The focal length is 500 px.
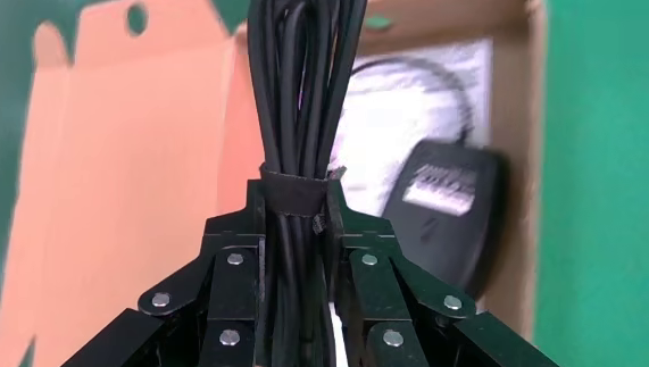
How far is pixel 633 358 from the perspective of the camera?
238mm

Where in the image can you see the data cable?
(301, 78)

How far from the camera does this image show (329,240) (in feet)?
0.47

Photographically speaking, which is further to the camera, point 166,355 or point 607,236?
point 607,236

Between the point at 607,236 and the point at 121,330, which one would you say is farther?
the point at 607,236

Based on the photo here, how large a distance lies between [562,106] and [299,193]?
0.585ft

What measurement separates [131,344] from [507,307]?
21.7 cm

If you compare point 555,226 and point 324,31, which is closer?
point 324,31

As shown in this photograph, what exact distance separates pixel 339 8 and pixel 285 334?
9.9 cm

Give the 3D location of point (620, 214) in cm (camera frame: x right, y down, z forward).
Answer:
(13.7, 1.4, 24.7)

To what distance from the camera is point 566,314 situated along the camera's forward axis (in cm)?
25.4

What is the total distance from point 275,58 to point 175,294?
0.07m

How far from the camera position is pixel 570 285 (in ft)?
0.84

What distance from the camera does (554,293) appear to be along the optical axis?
0.26m

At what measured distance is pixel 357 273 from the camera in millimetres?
116

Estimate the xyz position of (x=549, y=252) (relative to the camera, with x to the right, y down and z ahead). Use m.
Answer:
(0.112, 0.035, 0.262)

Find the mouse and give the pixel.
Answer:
(447, 211)

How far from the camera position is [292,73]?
14.4cm

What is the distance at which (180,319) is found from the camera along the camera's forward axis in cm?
10.3
